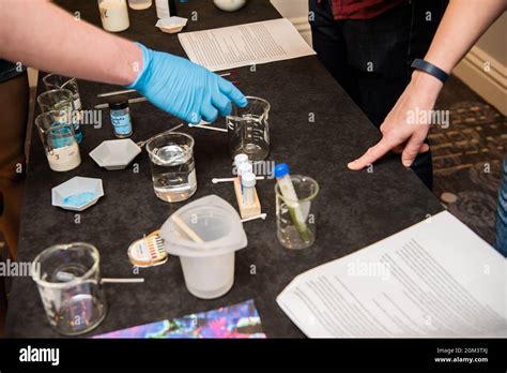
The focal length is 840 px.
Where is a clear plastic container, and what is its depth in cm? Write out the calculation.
Location: (212, 251)
Edge pixels: (204, 197), (209, 298)
Span in pixels = √((209 - 204)² + (298 - 197)²) = 101 px
True span ≈ 11.0 cm
Depth = focal length × true span / span in pixels = 840 × 11.0 / 101 = 91.5 cm
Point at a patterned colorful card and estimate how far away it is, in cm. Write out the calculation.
Location: (202, 325)
Edge pixels: (95, 336), (260, 318)
Span in pixels = √((260 - 95)² + (336 - 318)²) = 166 px
True span ≈ 17.7 cm
Depth = focal length × true span / span in pixels = 840 × 17.7 / 166 = 89.6 cm
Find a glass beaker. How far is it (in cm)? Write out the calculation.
Location: (71, 287)
Edge pixels: (61, 244), (81, 333)
Span in pixels = √((81 - 61)² + (333 - 244)²) = 91 px
True span ≈ 9.8 cm
Depth = focal length × true span / span in pixels = 840 × 9.8 / 91 = 90.5 cm
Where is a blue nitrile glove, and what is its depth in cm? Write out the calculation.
Location: (185, 88)
Edge pixels: (141, 71), (243, 106)
Span in pixels = √((243 - 141)² + (106 - 71)²) = 108 px
True span ≈ 14.1 cm
Depth = focal length × true span / span in pixels = 840 × 14.1 / 108 = 109.7 cm
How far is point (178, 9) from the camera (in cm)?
159.2
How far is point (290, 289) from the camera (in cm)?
91.9
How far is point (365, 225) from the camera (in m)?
1.004
